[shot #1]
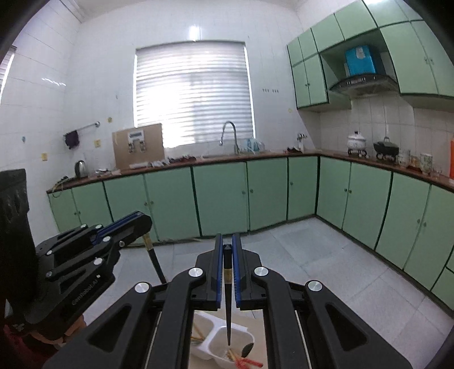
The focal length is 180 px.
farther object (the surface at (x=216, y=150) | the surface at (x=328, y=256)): surface at (x=216, y=150)
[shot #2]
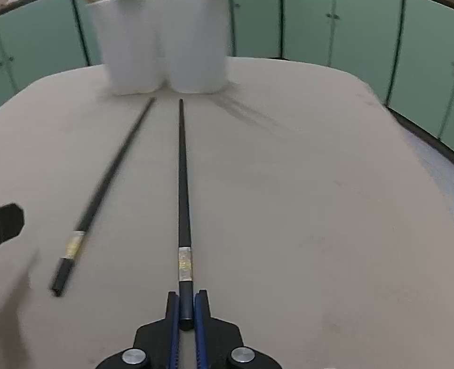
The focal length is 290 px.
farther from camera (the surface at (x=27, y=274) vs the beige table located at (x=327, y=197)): beige table located at (x=327, y=197)
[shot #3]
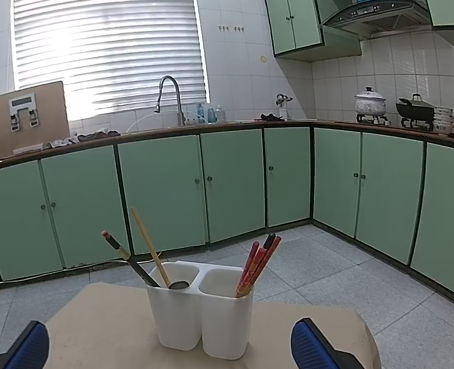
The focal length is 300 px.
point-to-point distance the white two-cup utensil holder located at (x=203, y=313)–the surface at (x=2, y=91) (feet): 7
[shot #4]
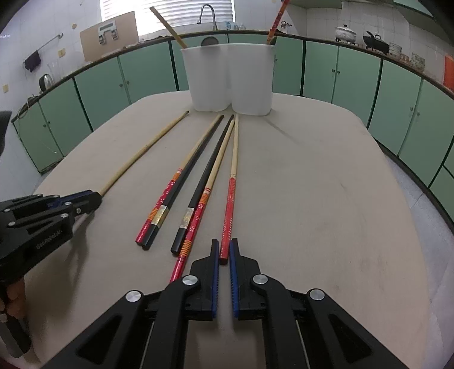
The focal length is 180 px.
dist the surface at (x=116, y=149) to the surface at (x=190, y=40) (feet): 5
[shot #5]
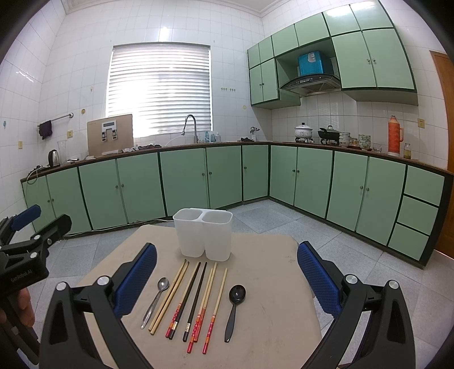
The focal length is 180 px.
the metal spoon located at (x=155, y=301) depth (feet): 1
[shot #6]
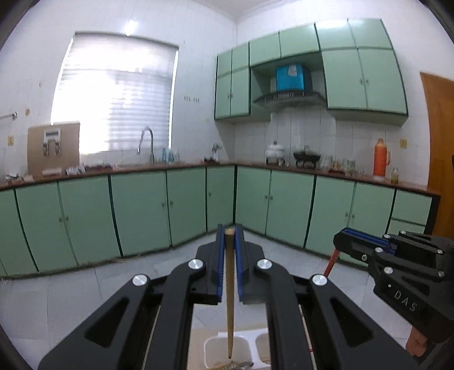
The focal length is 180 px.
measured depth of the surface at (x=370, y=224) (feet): 4
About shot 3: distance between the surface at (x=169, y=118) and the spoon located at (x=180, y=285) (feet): 7
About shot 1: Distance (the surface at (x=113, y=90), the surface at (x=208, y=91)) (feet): 4
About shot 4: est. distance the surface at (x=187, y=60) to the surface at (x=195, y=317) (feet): 1
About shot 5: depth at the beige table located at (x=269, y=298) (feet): 1
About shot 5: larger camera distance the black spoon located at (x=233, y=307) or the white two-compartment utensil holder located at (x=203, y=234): white two-compartment utensil holder
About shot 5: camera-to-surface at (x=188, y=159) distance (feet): 6
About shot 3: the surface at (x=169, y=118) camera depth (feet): 7
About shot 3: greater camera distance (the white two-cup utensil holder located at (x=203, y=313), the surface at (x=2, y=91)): surface at (x=2, y=91)
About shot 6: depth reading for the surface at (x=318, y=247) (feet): 5
